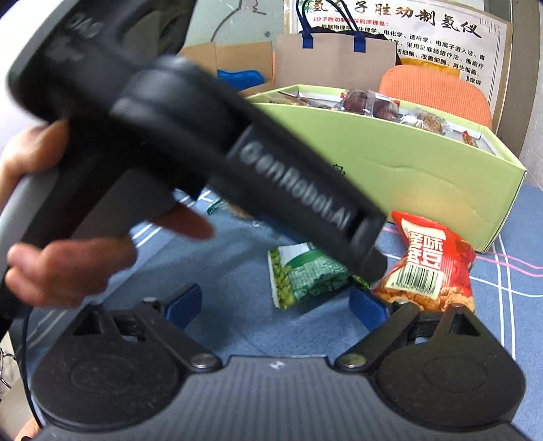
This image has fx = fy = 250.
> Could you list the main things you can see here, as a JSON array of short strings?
["hand", "black hand-held device", "green packet", "red and orange packet", "green box", "table", "paper bag", "orange chair back", "board with writing"]
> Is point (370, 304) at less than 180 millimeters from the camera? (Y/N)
Y
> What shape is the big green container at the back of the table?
It is a rectangular, open-topped box.
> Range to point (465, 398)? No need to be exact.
34 millimeters
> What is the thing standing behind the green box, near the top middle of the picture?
It is a brown paper bag with dark blue handles.
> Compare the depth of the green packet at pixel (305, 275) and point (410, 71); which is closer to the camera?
The green packet at pixel (305, 275)
